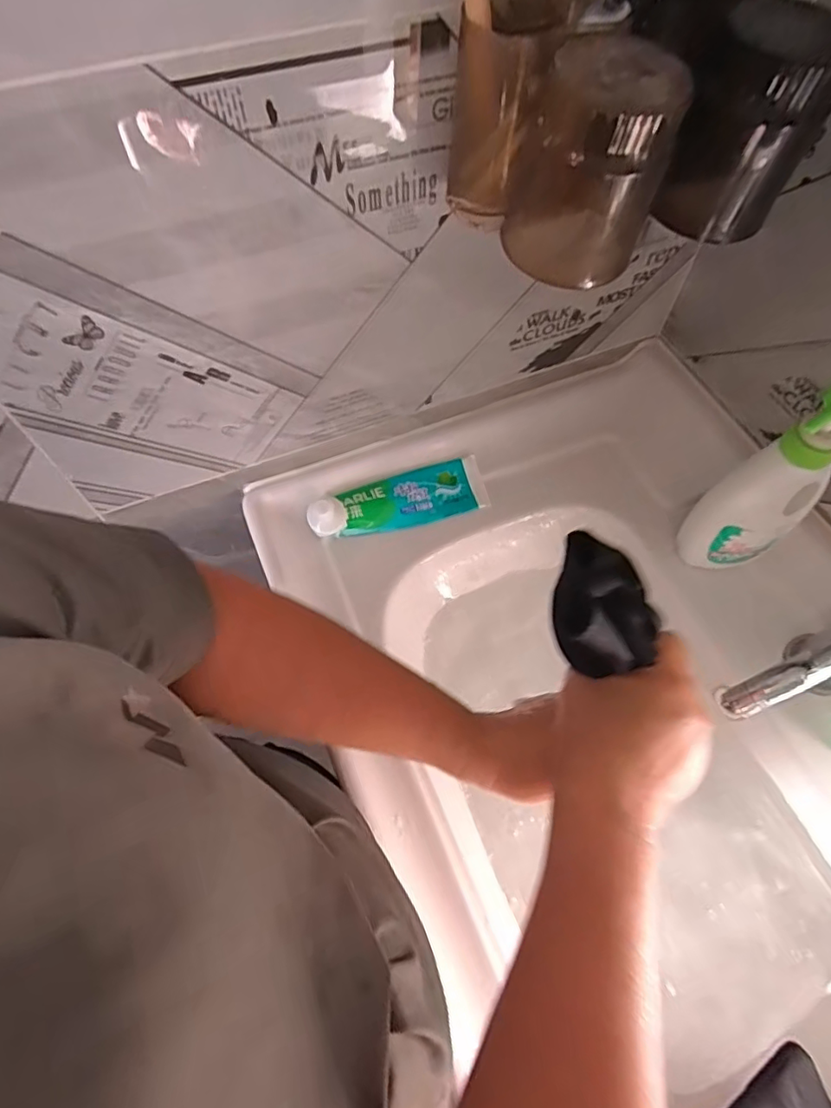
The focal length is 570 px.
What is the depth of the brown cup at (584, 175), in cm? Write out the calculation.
Endpoints: (639, 37), (547, 285)
True span ≈ 14.5 cm
Apparent span = √((639 − 547)² + (285 − 37)²) = 265 px
Distance from the camera = focal length × true span / apparent span = 570 × 14.5 / 265 = 31.2 cm
